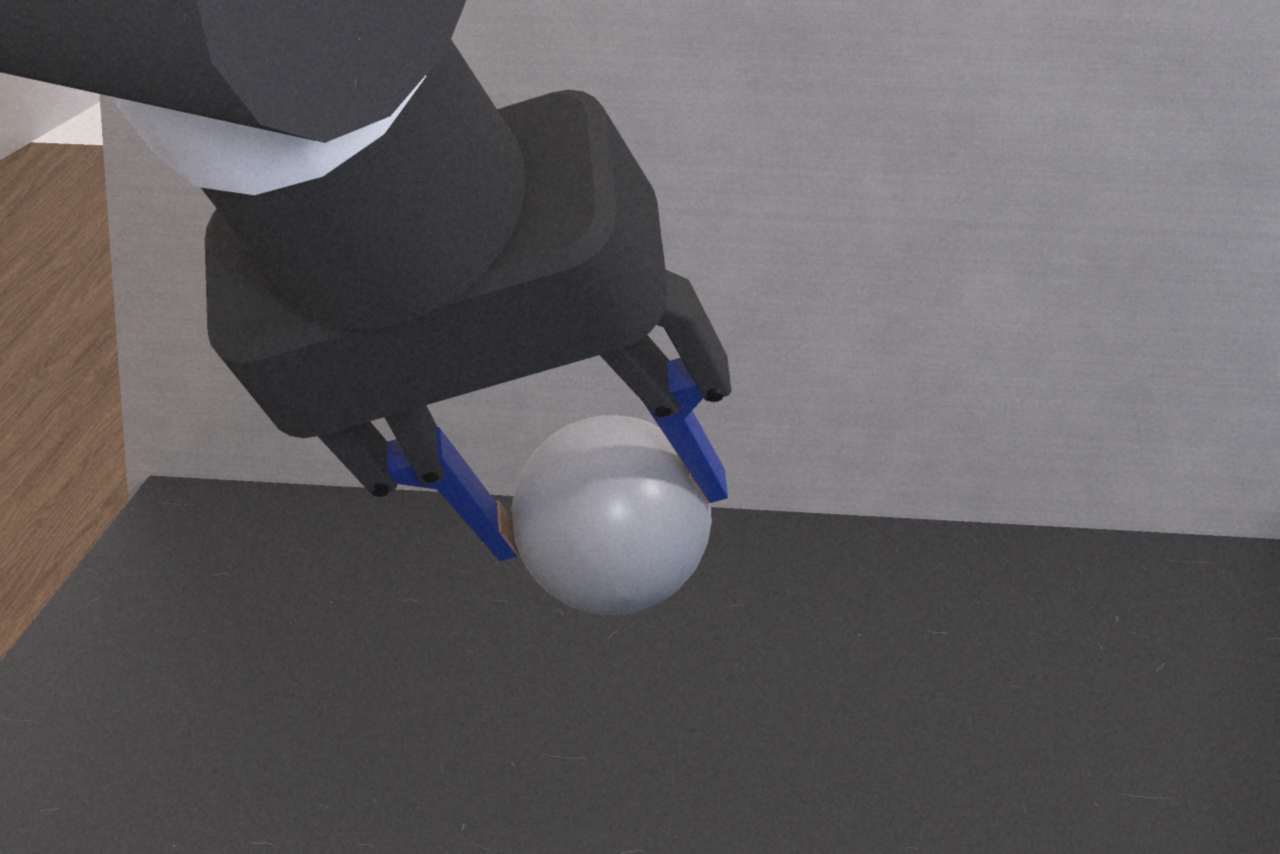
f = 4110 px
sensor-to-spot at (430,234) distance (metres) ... 1.003
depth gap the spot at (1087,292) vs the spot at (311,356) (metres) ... 0.836
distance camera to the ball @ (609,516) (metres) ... 1.138
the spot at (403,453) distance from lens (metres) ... 1.132
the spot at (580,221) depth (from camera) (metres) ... 1.024
